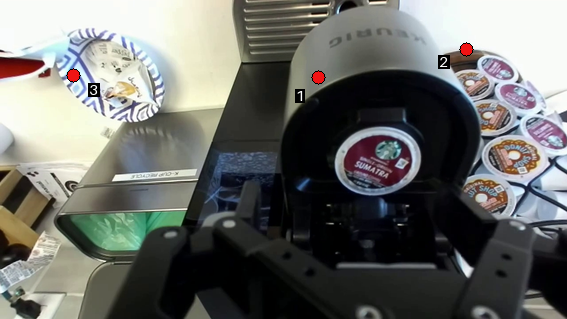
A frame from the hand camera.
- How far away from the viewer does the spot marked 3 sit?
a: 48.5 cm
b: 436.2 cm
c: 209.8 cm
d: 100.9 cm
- a
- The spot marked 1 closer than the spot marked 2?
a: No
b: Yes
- b
